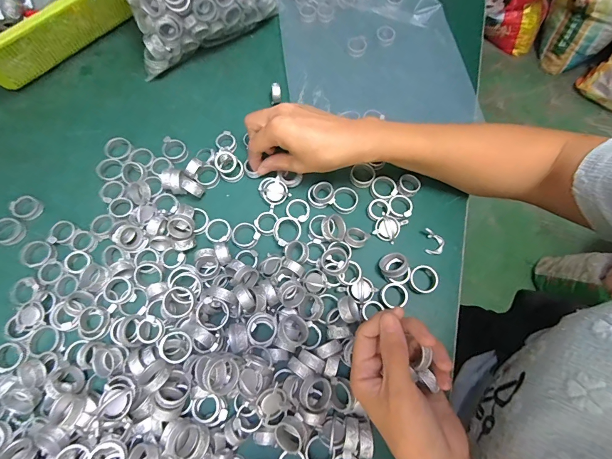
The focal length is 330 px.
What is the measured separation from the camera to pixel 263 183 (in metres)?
0.350

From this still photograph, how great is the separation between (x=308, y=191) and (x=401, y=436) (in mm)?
230

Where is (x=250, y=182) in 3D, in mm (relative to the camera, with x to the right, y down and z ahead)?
(-61, -52, 360)

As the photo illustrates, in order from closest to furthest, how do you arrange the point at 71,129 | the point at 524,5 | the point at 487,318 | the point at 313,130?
the point at 313,130
the point at 71,129
the point at 487,318
the point at 524,5

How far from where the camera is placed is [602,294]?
817mm

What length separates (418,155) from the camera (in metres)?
0.305

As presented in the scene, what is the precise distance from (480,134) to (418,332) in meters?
0.208

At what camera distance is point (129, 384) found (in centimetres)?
26.6

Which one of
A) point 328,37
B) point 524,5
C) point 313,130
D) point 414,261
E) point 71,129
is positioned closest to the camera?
point 313,130

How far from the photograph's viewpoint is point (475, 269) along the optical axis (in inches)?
41.99

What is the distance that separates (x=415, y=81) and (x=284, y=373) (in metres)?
0.357

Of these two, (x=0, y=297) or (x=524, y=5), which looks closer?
(x=0, y=297)

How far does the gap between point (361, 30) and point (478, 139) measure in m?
0.229

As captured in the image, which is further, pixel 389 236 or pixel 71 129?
pixel 71 129

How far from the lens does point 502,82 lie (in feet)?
4.519

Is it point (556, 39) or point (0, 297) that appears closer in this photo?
point (0, 297)

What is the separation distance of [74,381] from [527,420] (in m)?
0.359

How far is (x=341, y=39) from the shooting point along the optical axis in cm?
43.1

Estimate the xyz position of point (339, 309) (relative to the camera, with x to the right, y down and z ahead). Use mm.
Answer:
(30, 72, 298)

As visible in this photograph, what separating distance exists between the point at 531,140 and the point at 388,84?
0.166 meters

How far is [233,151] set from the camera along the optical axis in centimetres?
37.2

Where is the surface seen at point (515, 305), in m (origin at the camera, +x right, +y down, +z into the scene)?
(0.316, 0.114, 0.493)

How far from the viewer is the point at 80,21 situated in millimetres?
402
